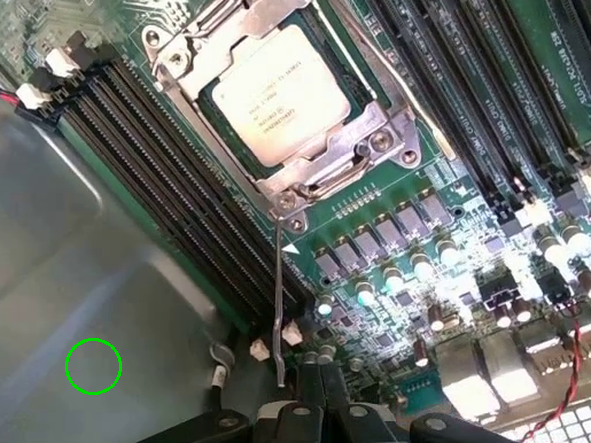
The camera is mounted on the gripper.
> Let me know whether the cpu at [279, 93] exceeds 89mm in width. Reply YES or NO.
NO
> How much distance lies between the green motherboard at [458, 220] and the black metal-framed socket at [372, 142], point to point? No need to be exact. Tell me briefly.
roughly 52mm
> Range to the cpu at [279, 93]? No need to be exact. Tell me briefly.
Around 170mm.
